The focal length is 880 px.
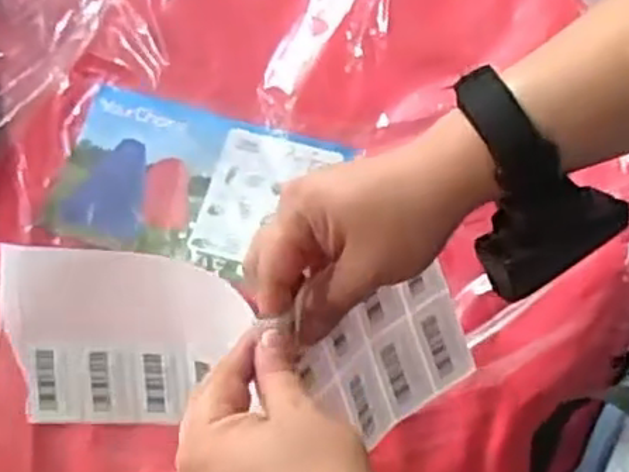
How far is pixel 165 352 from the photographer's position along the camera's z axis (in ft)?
1.603

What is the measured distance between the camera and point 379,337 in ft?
1.567

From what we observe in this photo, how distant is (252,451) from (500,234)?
0.529 feet

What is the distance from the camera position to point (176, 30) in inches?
23.47

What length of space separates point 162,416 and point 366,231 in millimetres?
194

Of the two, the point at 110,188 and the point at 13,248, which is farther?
the point at 110,188

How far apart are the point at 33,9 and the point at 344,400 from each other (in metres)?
0.343

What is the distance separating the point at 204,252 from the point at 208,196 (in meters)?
0.039

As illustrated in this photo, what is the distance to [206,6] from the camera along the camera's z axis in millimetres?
600

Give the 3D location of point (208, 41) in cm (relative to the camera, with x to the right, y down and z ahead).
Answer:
(-7.1, -13.1, 59.6)

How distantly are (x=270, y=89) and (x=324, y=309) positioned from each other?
216mm

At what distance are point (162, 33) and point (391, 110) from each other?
164 millimetres

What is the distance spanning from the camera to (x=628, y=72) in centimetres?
37.8

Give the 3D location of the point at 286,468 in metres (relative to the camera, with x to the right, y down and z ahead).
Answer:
(-0.011, 0.088, 0.334)

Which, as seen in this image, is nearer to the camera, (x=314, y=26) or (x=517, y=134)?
(x=517, y=134)

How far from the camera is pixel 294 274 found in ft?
1.310

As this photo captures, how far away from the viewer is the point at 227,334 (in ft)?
1.534

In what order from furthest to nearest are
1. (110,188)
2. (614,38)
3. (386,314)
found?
(110,188), (386,314), (614,38)

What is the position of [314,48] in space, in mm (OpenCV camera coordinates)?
(0, -122, 574)

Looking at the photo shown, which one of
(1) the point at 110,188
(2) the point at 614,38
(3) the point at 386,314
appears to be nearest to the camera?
(2) the point at 614,38

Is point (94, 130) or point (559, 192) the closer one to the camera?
point (559, 192)

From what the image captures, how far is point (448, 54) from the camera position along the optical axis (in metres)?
0.571

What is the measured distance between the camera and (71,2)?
0.603 metres
